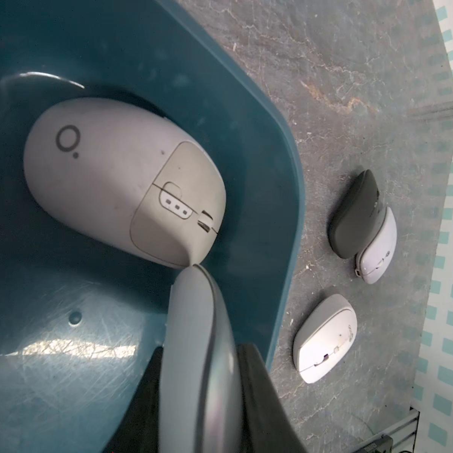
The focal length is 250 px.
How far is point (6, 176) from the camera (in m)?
0.110
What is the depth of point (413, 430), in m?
0.571
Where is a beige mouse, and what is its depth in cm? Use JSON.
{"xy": [110, 176], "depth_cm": 10.4}
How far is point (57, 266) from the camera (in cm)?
12.5
